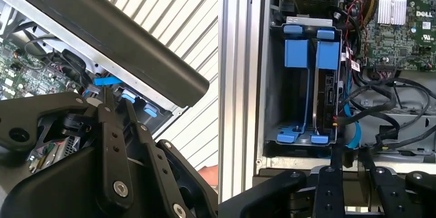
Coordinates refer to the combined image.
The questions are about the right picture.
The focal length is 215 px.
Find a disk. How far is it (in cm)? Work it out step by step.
Position in the image: (327, 93)
Edges: (324, 134), (328, 69)
Apparent span = sqrt((328 - 324)**2 + (134 - 69)**2) = 65 px
Actual span ~ 6.4 cm
Distance = focal length * actual span / apparent span = 215 * 6.4 / 65 = 21.2 cm
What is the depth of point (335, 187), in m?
0.092
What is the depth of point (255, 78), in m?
0.352
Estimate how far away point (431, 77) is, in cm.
36.1
